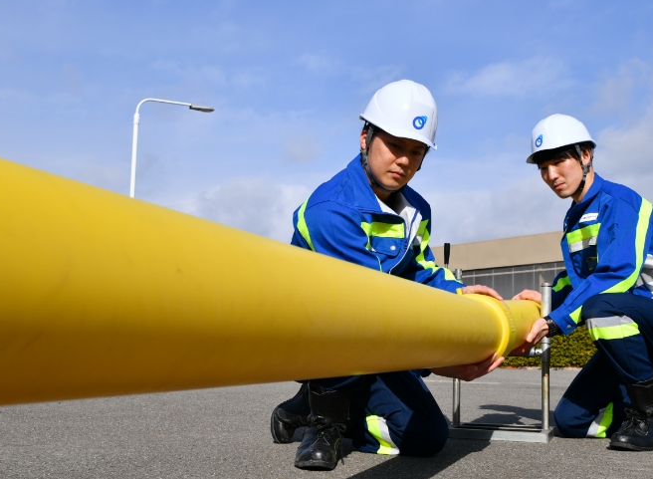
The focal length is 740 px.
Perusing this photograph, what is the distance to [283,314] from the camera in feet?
3.88

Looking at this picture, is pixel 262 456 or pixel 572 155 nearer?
pixel 262 456

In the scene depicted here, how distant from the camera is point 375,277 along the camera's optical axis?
1568 mm

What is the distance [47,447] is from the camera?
320 centimetres

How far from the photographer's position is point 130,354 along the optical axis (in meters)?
0.96

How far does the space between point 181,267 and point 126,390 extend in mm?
204

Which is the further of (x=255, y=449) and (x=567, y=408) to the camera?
(x=567, y=408)

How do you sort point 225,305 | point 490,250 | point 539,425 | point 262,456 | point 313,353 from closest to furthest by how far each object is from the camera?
point 225,305 < point 313,353 < point 262,456 < point 539,425 < point 490,250

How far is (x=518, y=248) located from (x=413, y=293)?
23928 mm

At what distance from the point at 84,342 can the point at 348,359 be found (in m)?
0.70

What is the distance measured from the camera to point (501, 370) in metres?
13.3

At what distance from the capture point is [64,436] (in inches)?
140

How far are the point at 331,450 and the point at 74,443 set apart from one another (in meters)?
1.20

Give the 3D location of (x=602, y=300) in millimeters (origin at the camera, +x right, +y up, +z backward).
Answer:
(1368, -301, -3652)

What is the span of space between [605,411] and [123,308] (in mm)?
3713

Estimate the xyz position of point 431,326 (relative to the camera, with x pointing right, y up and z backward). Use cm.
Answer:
(25, -21, -178)

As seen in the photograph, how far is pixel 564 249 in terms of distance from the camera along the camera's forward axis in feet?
14.6

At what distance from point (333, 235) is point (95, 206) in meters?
2.37

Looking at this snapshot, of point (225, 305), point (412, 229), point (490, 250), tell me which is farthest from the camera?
point (490, 250)

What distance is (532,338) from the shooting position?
3338mm

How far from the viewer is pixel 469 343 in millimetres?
2195

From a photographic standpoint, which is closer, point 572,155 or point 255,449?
point 255,449

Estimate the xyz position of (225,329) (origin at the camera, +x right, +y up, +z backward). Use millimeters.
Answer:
(-145, -128, -1070)
